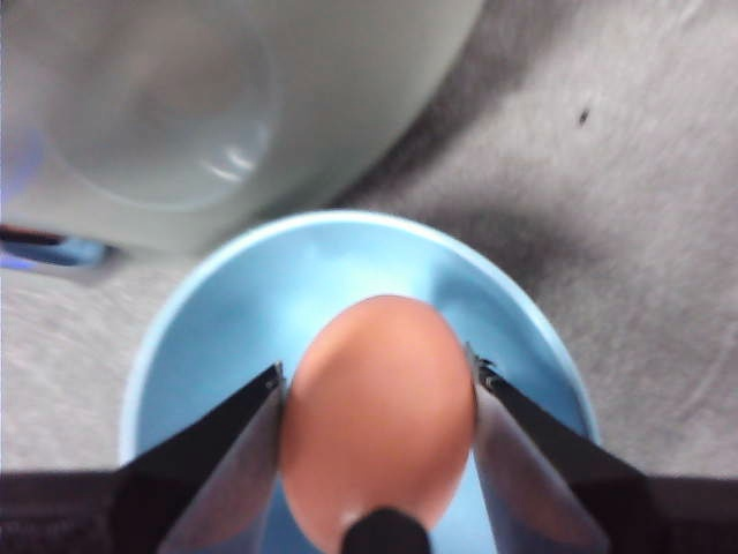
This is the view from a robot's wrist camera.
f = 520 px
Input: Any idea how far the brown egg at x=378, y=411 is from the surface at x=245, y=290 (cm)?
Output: 7.0
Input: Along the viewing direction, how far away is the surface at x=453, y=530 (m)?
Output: 0.150
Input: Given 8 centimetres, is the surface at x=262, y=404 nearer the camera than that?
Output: no
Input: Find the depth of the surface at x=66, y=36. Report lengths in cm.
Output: 7.8
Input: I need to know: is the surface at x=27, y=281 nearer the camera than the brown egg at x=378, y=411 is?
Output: no
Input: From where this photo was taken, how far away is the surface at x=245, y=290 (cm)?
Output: 15.5
